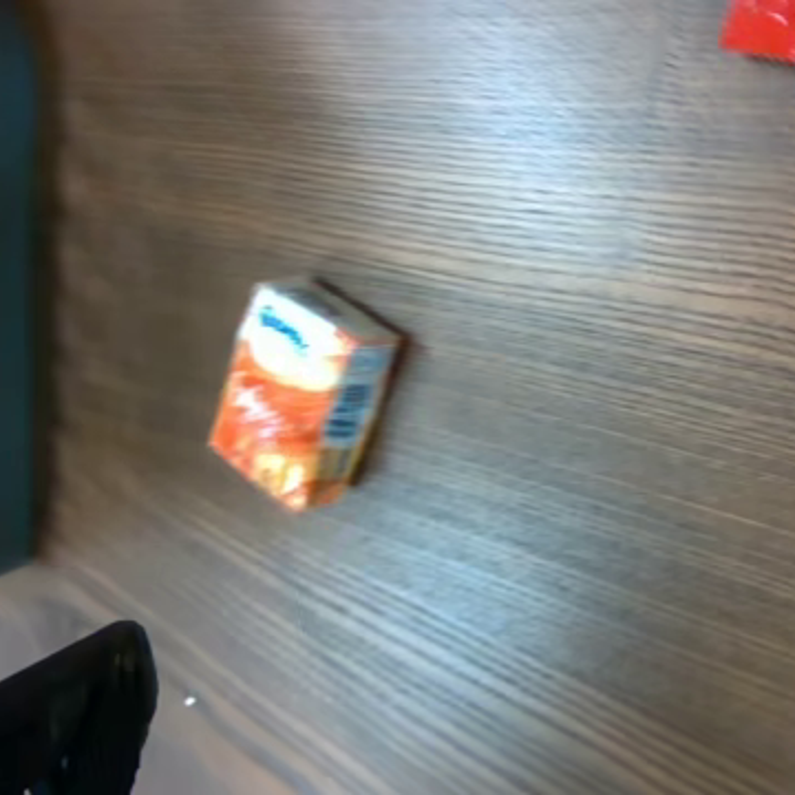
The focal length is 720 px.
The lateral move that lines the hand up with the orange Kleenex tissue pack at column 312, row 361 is 6.3 cm left.
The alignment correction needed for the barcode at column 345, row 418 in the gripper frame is 5.5 cm left and 4.1 cm down.
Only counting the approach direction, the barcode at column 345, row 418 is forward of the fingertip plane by 15.5 cm.
